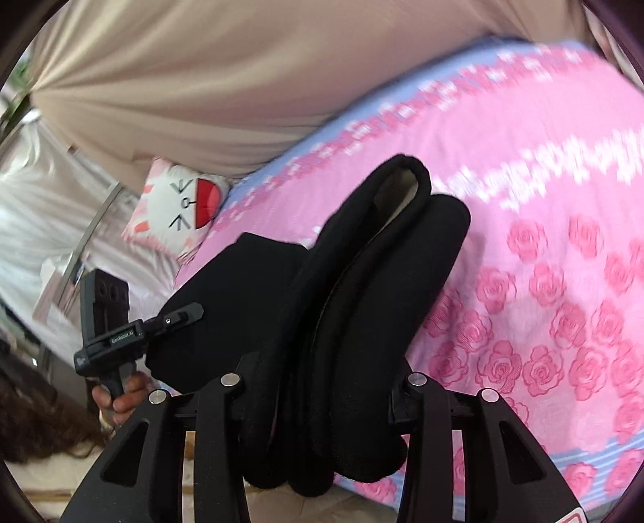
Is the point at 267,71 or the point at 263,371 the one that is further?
the point at 267,71

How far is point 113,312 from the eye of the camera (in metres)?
0.219

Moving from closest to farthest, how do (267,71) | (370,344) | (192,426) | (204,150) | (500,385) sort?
(192,426) < (370,344) < (500,385) < (267,71) < (204,150)

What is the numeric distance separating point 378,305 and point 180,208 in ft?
2.884

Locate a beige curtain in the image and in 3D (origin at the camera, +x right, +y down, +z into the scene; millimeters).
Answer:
(209, 81), at (-247, -411, 386)

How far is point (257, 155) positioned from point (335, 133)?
29.2cm

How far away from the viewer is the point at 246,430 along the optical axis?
0.207 ft

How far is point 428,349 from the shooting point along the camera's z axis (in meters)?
0.162

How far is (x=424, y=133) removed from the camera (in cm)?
29.0

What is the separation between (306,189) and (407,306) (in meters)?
0.378

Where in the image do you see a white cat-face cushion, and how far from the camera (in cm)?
[177,209], 76.0 cm

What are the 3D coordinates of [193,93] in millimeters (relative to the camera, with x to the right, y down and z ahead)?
(-300, -408, 414)

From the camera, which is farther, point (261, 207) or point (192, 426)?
point (261, 207)

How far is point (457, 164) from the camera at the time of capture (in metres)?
0.223

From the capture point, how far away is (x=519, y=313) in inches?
5.00

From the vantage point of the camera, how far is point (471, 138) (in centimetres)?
22.4

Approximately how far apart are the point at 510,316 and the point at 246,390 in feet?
0.527

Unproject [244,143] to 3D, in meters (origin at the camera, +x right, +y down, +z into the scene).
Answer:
(-0.227, -0.361, 0.626)

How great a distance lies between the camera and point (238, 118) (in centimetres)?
51.8
